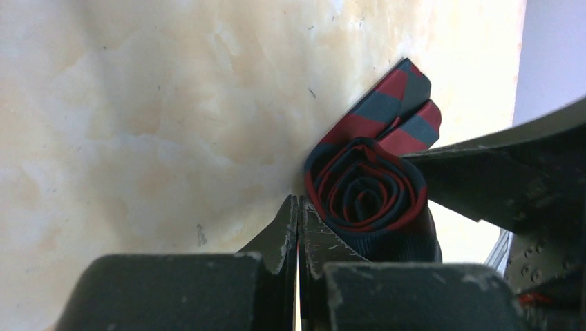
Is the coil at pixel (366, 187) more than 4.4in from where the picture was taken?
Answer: yes
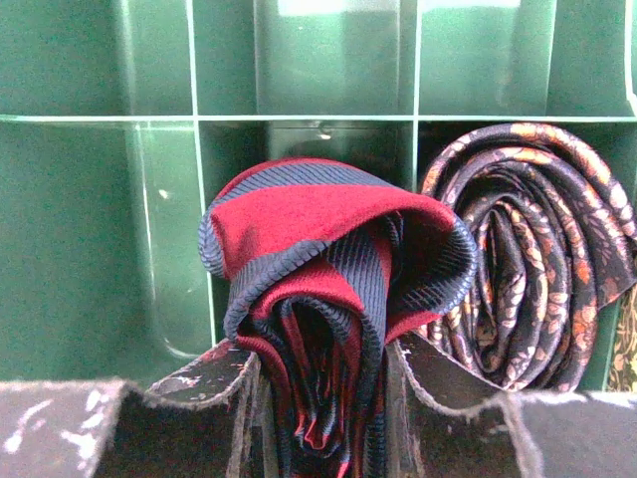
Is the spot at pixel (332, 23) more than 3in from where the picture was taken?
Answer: yes
